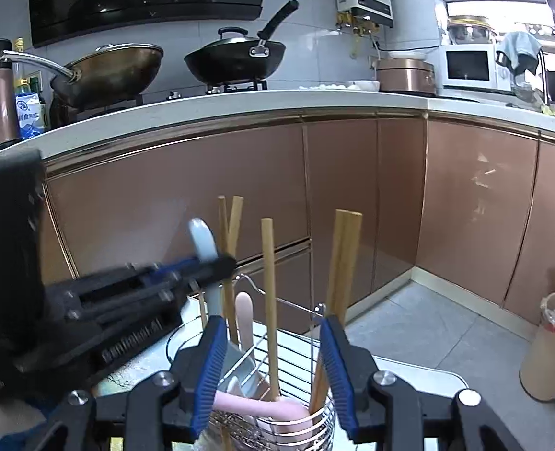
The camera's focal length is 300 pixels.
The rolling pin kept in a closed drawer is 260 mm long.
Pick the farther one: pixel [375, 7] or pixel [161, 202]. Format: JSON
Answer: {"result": "pixel [375, 7]"}
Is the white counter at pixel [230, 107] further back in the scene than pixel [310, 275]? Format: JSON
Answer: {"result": false}
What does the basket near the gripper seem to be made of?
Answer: Metal wire
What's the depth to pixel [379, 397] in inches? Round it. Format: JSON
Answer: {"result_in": 3}
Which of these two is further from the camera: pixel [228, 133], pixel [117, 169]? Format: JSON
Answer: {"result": "pixel [228, 133]"}
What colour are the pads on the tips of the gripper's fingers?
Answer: The pads on the gripper's fingertips are blue.
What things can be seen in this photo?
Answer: There are two pans, a microwave, a cooker, cabinets, a wire basket holding chopsticks and other utensils, and a black and blue gripper.
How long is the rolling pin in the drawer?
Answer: The rolling pin is 260 mm long.
